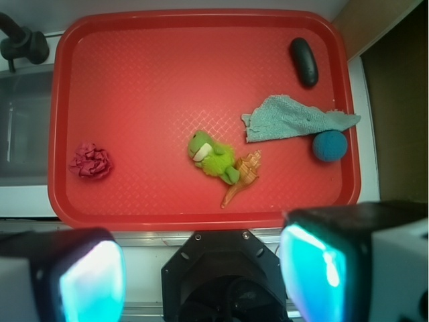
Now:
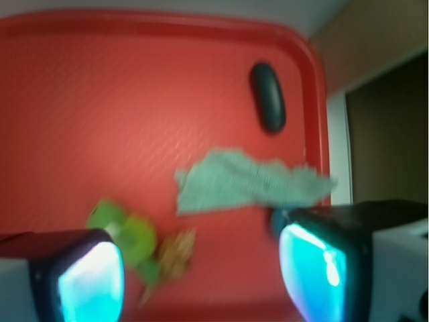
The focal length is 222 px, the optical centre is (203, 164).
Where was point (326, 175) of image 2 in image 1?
[352, 114]
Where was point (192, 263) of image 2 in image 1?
[256, 179]
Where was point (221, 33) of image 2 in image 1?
[267, 20]
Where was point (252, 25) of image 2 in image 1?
[289, 14]
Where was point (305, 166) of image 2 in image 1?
[335, 110]
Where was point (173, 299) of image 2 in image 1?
[244, 204]
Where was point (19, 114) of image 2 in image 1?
[132, 81]
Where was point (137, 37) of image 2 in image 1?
[208, 27]
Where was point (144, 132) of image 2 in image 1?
[218, 90]
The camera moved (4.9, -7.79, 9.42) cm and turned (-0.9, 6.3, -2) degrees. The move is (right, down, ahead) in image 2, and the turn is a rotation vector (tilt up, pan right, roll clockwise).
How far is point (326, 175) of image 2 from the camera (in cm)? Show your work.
Match in image 1: (352, 114)
Lens distortion: too large to triangulate
Depth by eye: about 22.0 cm
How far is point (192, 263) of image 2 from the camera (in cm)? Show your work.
Match in image 1: (256, 179)
Lens distortion: small
Corrected for the turn = (256, 179) rotated by (0.9, -6.3, 2) degrees = (230, 177)
Parallax in y = 177 - 263 = -86 px
Pixels from centre = 177 - 164 = 13 px
Depth = (focal length * move down - pixels from centre * move ahead) / parallax = (222 * (-7.79) - 13 * 9.42) / (-86) = (-1729.38 - 122.46) / (-86) = -1851.84 / (-86) = 21.5 cm
